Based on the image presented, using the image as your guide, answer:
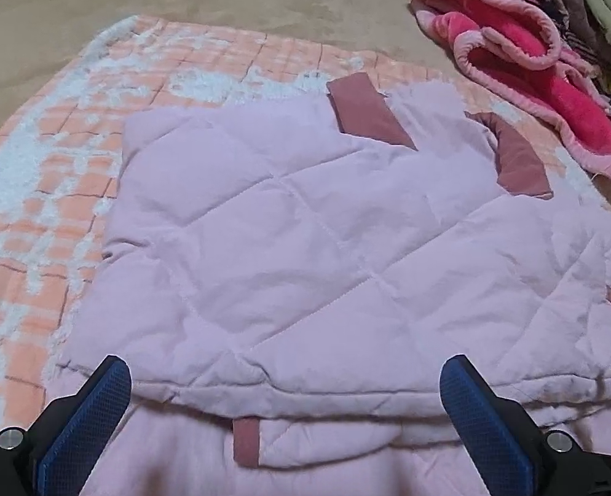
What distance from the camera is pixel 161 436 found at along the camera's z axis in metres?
0.15

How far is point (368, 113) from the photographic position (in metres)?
0.31

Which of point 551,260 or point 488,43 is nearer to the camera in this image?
point 551,260

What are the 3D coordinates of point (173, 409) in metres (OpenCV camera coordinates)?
(-0.062, 0.077, 0.160)

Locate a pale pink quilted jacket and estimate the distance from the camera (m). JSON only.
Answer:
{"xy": [314, 234], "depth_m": 0.183}

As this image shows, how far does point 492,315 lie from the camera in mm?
170

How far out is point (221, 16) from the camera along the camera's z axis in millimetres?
500

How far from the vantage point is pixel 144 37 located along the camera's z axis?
1.352ft

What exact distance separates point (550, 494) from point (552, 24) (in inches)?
27.76

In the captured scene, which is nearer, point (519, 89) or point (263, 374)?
point (263, 374)

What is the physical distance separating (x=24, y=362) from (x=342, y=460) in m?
0.19

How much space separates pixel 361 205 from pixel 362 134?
0.395 ft

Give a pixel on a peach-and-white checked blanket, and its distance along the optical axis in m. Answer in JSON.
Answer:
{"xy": [36, 186], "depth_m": 0.251}

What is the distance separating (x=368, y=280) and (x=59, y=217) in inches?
8.88

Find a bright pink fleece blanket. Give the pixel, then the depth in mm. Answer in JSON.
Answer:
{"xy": [528, 69], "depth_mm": 531}

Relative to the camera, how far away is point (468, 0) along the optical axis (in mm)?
559

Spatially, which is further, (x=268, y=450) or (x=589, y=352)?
(x=589, y=352)

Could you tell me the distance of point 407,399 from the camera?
0.14m

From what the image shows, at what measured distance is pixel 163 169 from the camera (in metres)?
0.19

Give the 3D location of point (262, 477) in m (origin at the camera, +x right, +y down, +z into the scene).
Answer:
(-0.019, 0.108, 0.153)
